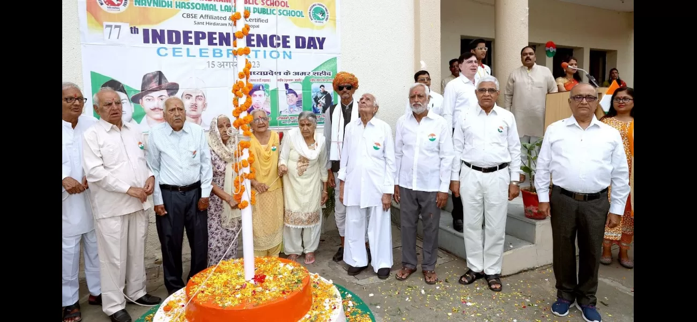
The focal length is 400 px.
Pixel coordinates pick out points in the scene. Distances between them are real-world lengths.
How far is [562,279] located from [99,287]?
420cm

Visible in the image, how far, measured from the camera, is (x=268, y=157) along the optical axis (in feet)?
14.4

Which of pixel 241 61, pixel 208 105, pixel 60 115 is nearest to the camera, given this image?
pixel 60 115

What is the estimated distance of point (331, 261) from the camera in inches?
187

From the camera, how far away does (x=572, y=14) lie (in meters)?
10.6

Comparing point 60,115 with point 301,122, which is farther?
point 301,122

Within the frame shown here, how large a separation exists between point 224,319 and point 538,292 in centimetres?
297

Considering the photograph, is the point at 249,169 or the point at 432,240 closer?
the point at 249,169

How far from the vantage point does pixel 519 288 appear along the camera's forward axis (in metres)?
3.90

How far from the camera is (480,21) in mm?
9203

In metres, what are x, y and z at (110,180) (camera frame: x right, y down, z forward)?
(-1.94, 0.15, 3.21)

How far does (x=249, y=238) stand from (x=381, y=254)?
197 centimetres

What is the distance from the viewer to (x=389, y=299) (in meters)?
3.74

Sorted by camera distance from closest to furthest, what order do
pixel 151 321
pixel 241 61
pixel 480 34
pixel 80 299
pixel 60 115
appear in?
pixel 60 115 → pixel 241 61 → pixel 151 321 → pixel 80 299 → pixel 480 34

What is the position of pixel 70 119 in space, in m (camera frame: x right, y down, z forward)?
(-2.48, -0.37, 3.53)

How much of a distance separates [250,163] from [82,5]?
3.27m

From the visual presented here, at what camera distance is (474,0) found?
9.02 meters

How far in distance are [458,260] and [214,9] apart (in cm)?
420

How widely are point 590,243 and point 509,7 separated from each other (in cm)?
451

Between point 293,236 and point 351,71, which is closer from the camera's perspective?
point 293,236

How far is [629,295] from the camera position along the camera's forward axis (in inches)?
146

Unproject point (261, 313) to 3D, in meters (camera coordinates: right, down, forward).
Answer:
(-0.52, 0.92, 2.39)

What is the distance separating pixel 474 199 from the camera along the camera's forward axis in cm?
387
